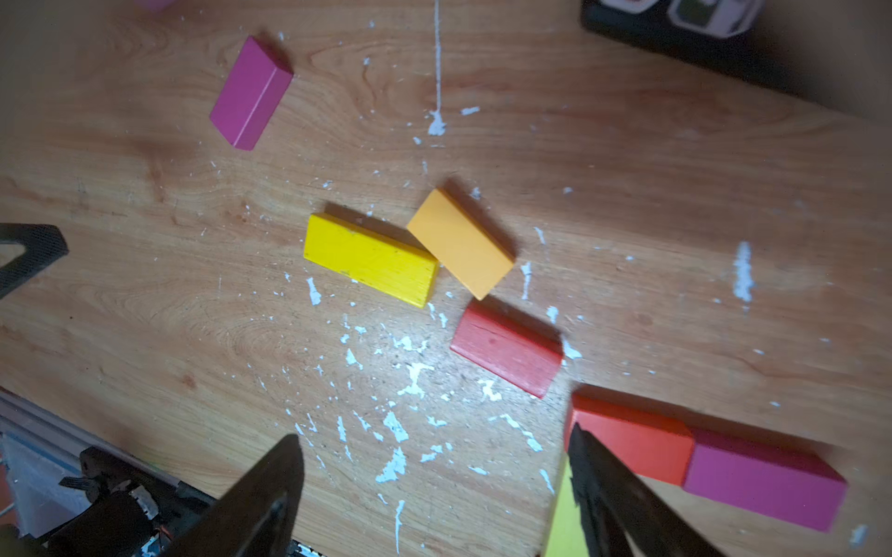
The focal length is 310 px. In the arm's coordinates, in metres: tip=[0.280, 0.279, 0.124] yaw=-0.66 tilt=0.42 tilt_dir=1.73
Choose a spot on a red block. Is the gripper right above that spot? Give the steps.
Red block: at (497, 343)
Going straight down, the gripper lands at: (490, 335)
Error right in the image ~ 0.004 m
Error up in the image ~ -0.004 m
Image right, in the arm's axes = (cos(yaw), sin(yaw)) = (cos(-0.66), sin(-0.66)) = (0.790, -0.613)
Image up, in the arm's axes = (-sin(yaw), cos(yaw)) = (0.613, 0.790)
Move = error right * image right + error up * image up = 0.004 * (0.790, -0.613) + (-0.004) * (0.613, 0.790) = (0.001, -0.006) m
New position = tip + move = (0.280, 0.279) + (0.001, -0.006) = (0.281, 0.273) m
Distance to move = sqrt(0.001**2 + (-0.006)**2) = 0.006 m
Lined up (within 0.02 m)? 0.006 < 0.02, so yes
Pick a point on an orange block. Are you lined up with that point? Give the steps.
Orange block: at (648, 439)
Going straight down, the gripper lands at: (490, 335)
Error right in the image ~ 0.086 m
Error up in the image ~ -0.044 m
Image right, in the arm's axes = (cos(yaw), sin(yaw)) = (cos(-0.66), sin(-0.66)) = (0.790, -0.613)
Image up, in the arm's axes = (-sin(yaw), cos(yaw)) = (0.613, 0.790)
Move = error right * image right + error up * image up = 0.086 * (0.790, -0.613) + (-0.044) * (0.613, 0.790) = (0.041, -0.087) m
New position = tip + move = (0.280, 0.279) + (0.041, -0.087) = (0.321, 0.192) m
Distance to move = sqrt(0.041**2 + (-0.087)**2) = 0.096 m
Lined up (within 0.02 m)? 0.096 >= 0.02, so no
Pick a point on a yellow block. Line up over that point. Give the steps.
Yellow block: at (360, 254)
Going straight down, the gripper lands at: (490, 335)
Error right in the image ~ -0.084 m
Error up in the image ~ 0.041 m
Image right, in the arm's axes = (cos(yaw), sin(yaw)) = (cos(-0.66), sin(-0.66)) = (0.790, -0.613)
Image up, in the arm's axes = (-sin(yaw), cos(yaw)) = (0.613, 0.790)
Move = error right * image right + error up * image up = -0.084 * (0.790, -0.613) + 0.041 * (0.613, 0.790) = (-0.041, 0.084) m
New position = tip + move = (0.280, 0.279) + (-0.041, 0.084) = (0.239, 0.363) m
Distance to move = sqrt((-0.041)**2 + 0.084**2) = 0.093 m
Already lined up (within 0.02 m)? 0.093 >= 0.02, so no
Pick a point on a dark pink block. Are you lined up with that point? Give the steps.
Dark pink block: at (782, 484)
Going straight down, the gripper lands at: (490, 335)
Error right in the image ~ 0.144 m
Error up in the image ~ -0.054 m
Image right, in the arm's axes = (cos(yaw), sin(yaw)) = (cos(-0.66), sin(-0.66)) = (0.790, -0.613)
Image up, in the arm's axes = (-sin(yaw), cos(yaw)) = (0.613, 0.790)
Move = error right * image right + error up * image up = 0.144 * (0.790, -0.613) + (-0.054) * (0.613, 0.790) = (0.081, -0.131) m
New position = tip + move = (0.280, 0.279) + (0.081, -0.131) = (0.361, 0.148) m
Distance to move = sqrt(0.081**2 + (-0.131)**2) = 0.154 m
Lined up (within 0.02 m)? 0.154 >= 0.02, so no
